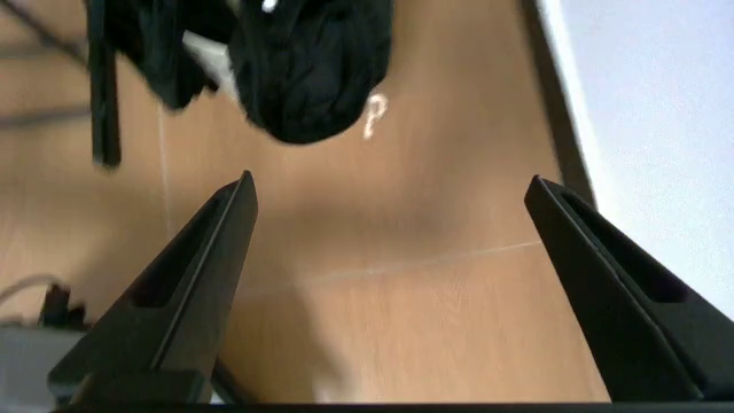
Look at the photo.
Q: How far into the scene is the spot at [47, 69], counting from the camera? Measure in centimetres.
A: 77.4 centimetres.
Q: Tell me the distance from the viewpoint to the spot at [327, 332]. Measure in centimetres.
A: 70.8 centimetres.
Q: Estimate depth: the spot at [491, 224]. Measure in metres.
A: 0.760 metres.
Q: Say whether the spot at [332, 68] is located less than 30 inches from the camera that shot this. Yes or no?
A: Yes.
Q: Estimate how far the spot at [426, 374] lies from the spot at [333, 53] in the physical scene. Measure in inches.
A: 22.8 inches.
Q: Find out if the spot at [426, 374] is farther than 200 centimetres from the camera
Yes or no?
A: No.
